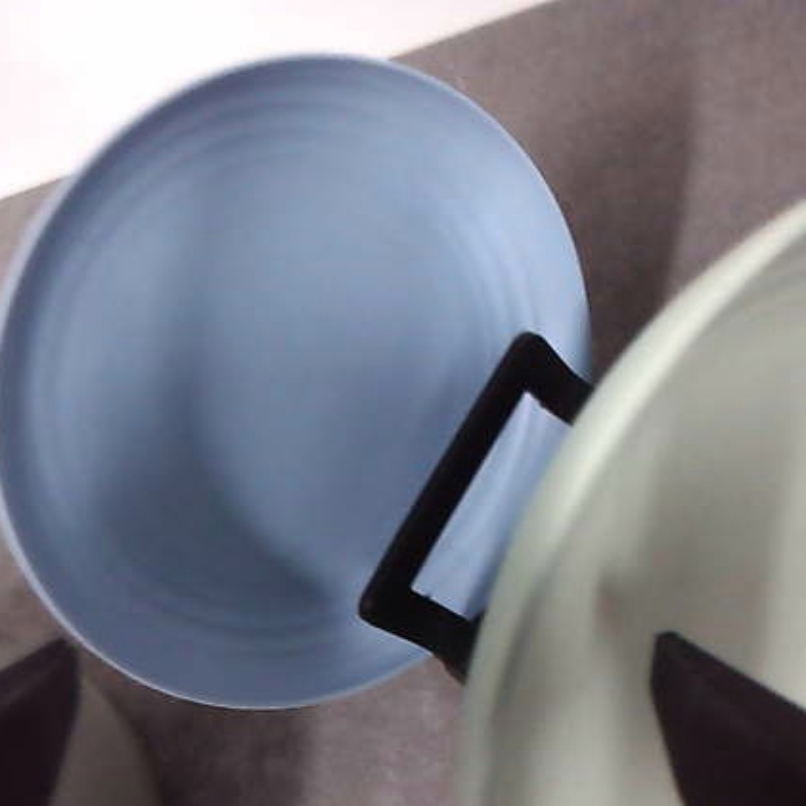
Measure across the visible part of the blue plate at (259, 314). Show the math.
Physical size ≈ 19.1 cm
Edges: (105, 658), (434, 81)
Size in the image = √((434 − 105)² + (658 − 81)²) = 664 px
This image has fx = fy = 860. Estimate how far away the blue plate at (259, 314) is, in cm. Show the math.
Distance from the camera = focal length × physical size / size in the image = 860 × 19.1 / 664 = 24.7 cm
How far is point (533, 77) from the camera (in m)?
0.411
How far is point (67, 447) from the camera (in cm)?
23.9
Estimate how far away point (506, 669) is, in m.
0.124
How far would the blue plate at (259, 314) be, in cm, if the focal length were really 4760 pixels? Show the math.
Distance from the camera = focal length × physical size / size in the image = 4760 × 19.1 / 664 = 136.9 cm
